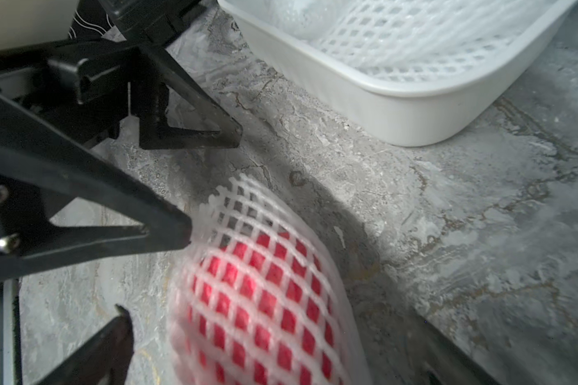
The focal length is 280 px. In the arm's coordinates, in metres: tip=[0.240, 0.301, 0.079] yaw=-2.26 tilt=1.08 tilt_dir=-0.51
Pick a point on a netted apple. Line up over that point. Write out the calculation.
Netted apple: pixel (263, 310)
Spot straight below the gripper: (274, 333)
Offset right in the picture: about -0.004 m
Offset up in the picture: about 0.007 m
Picture right, in the arm's axes = (cos(yaw), sin(yaw)) = (cos(-2.26), sin(-2.26)) = (-0.636, -0.772)
Picture up, in the arm's axes = (-sin(yaw), cos(yaw)) = (0.772, -0.636)
Move = offset right * picture right + offset up * picture up = -0.004 * (-0.636, -0.772) + 0.007 * (0.772, -0.636) = (0.008, -0.001) m
Target = tip + move = (0.240, 0.301) + (0.008, -0.001) = (0.248, 0.300) m
Distance to move = sqrt(0.008^2 + (-0.001)^2) = 0.008 m
Lined up before the move (within 0.02 m)? 0.008 < 0.02, so yes
